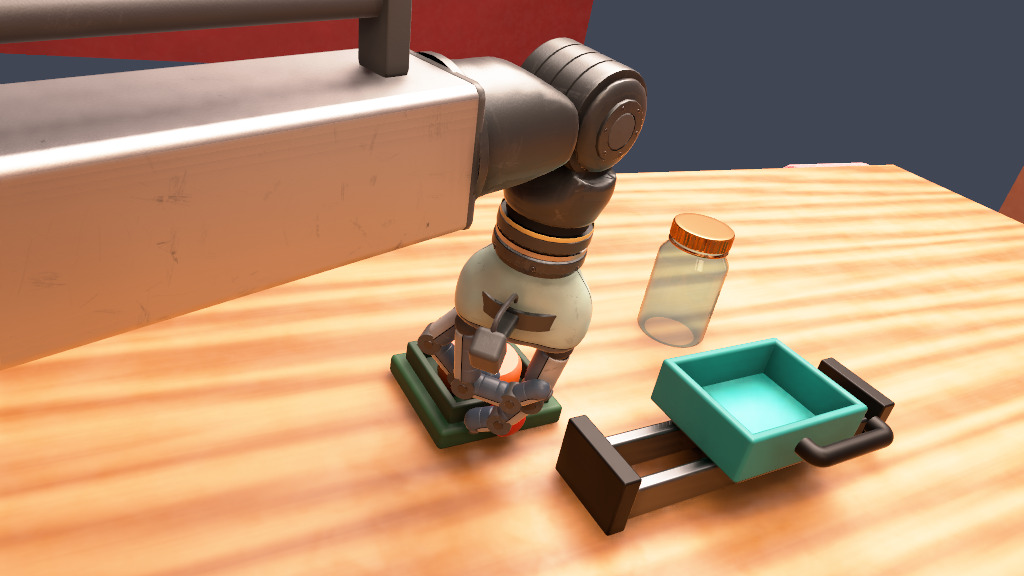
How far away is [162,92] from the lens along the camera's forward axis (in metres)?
0.261

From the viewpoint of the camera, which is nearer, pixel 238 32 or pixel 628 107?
pixel 628 107

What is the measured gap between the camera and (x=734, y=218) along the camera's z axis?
42.86 inches

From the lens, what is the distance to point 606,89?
0.377 metres

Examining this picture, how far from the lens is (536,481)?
542mm

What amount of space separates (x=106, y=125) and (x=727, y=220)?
3.130ft

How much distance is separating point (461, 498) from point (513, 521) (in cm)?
4.0

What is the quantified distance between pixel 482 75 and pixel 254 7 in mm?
110

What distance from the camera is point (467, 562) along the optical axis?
18.43 inches

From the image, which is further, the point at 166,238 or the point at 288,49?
the point at 288,49

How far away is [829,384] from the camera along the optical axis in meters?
0.592

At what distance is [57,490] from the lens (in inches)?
18.09

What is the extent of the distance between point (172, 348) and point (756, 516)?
0.476 meters

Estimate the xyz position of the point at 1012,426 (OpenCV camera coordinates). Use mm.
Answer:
(493, 136, 727)

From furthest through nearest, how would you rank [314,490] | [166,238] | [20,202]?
[314,490] > [166,238] > [20,202]

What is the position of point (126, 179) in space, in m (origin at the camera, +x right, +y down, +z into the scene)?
(-0.119, -0.034, 0.228)

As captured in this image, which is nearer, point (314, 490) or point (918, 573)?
point (314, 490)

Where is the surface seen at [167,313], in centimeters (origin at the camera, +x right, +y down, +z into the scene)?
(-12.1, 0.9, 26.0)

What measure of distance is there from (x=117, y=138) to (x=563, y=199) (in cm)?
23.5

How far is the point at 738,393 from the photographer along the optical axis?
614mm

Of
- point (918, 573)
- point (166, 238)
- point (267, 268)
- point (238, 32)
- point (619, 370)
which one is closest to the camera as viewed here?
point (166, 238)

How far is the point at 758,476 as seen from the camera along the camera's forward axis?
592 mm

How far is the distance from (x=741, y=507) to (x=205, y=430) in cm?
39.8
